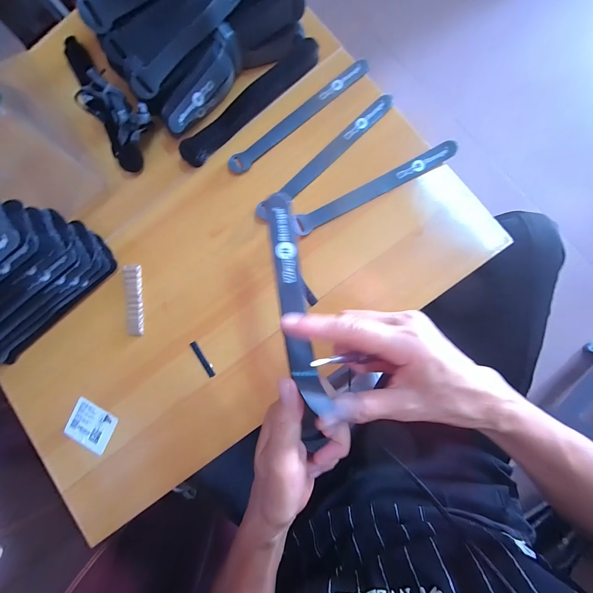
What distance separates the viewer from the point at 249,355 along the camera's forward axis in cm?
31.3

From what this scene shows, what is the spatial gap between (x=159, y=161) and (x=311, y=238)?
8.55 inches

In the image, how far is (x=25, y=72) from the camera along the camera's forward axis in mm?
355

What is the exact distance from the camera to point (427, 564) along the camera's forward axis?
0.229 m

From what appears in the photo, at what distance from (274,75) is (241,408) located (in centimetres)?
39.8

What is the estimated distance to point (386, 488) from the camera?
319mm

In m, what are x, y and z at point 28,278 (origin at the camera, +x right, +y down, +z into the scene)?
(-0.279, -0.018, 0.274)

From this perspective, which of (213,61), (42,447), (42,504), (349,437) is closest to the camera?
(349,437)

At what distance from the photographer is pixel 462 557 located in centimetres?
22.4

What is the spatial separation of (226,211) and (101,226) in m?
0.165

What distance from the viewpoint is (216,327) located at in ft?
1.029

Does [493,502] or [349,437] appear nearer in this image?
[349,437]

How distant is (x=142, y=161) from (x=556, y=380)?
106.4 cm

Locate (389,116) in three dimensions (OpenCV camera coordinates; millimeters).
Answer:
(105, -203, 296)

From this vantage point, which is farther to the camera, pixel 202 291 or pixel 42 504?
pixel 42 504

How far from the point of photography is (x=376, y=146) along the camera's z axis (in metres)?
0.299

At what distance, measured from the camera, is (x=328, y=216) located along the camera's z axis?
0.986ft

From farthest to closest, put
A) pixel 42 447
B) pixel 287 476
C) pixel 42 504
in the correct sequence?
pixel 42 504 > pixel 42 447 > pixel 287 476

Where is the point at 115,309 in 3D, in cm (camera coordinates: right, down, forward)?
(-22.9, 1.6, 33.2)

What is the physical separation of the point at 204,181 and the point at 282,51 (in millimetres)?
174

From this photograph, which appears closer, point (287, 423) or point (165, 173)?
point (287, 423)

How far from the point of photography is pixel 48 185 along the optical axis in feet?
1.197

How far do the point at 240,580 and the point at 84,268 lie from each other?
0.347 metres
